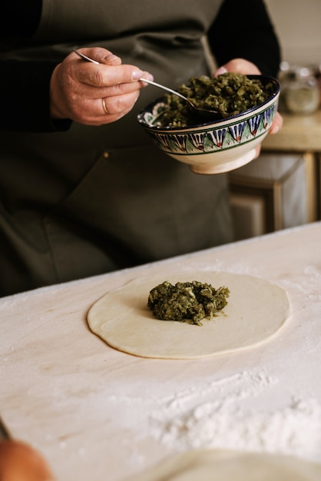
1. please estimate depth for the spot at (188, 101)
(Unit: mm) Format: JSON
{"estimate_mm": 944}
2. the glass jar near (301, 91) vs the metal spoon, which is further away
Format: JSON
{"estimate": "glass jar"}
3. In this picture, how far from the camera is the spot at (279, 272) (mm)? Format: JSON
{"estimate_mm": 952}
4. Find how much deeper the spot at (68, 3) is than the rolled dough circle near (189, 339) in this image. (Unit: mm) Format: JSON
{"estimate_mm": 167}
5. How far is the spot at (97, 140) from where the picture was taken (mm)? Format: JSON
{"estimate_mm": 1059}
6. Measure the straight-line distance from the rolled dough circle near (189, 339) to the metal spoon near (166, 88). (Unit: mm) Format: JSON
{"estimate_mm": 267}
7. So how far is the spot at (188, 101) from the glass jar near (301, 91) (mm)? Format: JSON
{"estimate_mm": 638}
